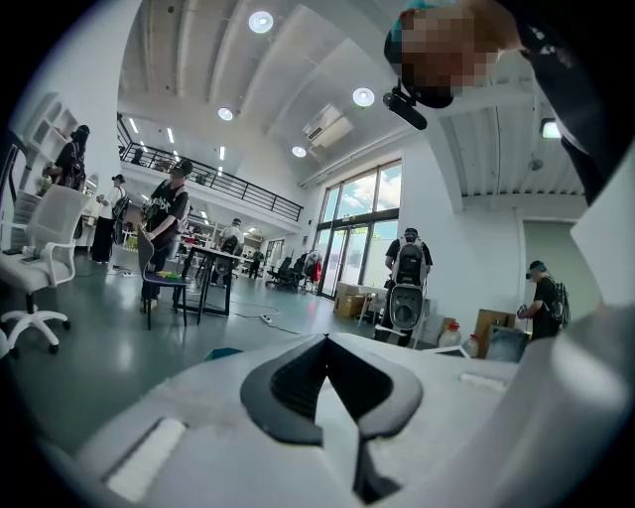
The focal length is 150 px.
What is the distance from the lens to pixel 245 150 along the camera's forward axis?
4.82m

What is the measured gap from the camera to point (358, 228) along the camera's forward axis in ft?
13.58

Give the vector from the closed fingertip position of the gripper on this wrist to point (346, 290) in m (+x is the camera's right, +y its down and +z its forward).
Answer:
(0.496, 0.623, 2.803)

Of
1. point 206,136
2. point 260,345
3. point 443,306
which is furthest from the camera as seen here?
point 206,136

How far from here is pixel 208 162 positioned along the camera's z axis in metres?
5.51

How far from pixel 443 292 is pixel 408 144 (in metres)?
3.56

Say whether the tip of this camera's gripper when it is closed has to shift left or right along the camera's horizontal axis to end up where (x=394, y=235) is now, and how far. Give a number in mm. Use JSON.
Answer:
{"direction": "right", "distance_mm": 1681}

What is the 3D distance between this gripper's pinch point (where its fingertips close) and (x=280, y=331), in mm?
1735

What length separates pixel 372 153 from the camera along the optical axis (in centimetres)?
372.3

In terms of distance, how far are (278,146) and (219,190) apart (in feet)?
10.80

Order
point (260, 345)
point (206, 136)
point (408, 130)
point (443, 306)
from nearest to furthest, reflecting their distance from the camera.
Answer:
1. point (260, 345)
2. point (443, 306)
3. point (408, 130)
4. point (206, 136)

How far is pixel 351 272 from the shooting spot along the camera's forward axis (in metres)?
3.99

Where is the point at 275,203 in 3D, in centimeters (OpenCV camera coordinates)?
(-183.6, -209.5, 558.6)

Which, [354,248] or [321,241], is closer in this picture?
[354,248]

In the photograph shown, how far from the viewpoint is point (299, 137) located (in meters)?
4.80

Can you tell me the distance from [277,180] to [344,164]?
115.58 inches

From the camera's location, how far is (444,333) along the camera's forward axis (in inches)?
58.26

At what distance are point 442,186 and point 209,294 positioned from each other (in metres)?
4.60

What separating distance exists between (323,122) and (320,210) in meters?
3.06

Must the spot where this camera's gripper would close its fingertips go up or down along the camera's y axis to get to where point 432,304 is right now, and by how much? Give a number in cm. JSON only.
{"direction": "down", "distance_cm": 58.5}

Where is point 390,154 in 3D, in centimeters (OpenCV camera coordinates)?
(183.2, -273.1, 330.5)

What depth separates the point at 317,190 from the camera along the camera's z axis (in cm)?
583.4

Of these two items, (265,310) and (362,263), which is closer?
(265,310)

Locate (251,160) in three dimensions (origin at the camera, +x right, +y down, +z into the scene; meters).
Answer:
(-2.801, -3.860, 5.027)

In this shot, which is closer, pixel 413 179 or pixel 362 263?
pixel 413 179

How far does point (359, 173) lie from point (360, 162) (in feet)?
1.25

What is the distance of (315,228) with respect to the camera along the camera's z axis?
557.0 centimetres
